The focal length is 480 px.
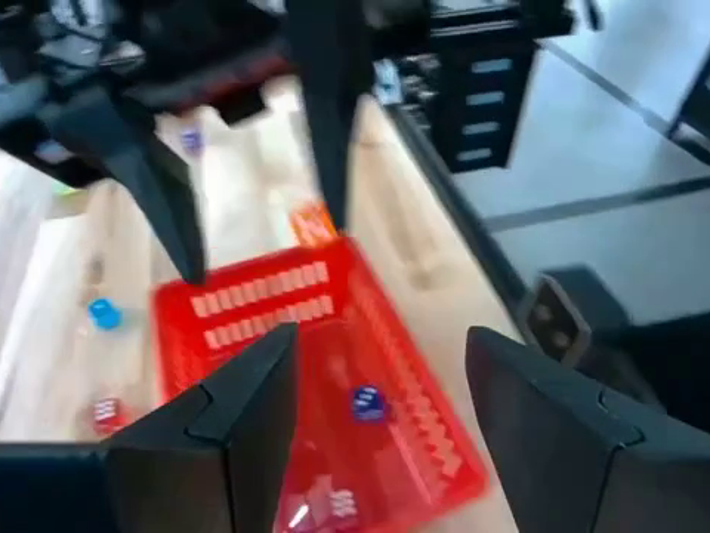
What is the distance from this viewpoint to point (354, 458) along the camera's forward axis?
23.9 cm

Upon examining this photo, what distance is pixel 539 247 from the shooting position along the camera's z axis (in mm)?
1570

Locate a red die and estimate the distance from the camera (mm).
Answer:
(107,415), 250 mm

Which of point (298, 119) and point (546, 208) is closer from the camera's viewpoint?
point (298, 119)

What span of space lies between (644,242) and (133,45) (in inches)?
68.38

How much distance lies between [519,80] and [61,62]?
1.908 feet

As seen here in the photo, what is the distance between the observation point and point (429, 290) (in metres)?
0.320

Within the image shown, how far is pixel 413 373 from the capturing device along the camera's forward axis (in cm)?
21.9

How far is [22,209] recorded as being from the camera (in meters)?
0.397

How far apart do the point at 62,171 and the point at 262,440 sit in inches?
7.51

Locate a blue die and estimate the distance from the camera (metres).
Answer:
[102, 313], 0.300 metres

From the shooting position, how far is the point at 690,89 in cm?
192.8

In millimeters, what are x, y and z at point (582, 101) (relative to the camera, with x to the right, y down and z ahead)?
(1056, -768, 2260)

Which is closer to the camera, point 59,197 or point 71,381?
point 71,381

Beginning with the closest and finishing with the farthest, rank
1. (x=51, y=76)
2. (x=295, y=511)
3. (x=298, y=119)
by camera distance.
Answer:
(x=51, y=76) < (x=295, y=511) < (x=298, y=119)

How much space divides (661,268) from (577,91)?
3.941 feet

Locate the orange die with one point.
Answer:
[314, 227]

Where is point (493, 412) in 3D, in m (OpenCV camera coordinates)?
(0.026, 0.028, 0.092)

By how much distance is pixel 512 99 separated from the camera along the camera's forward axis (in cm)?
64.8

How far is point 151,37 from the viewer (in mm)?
176
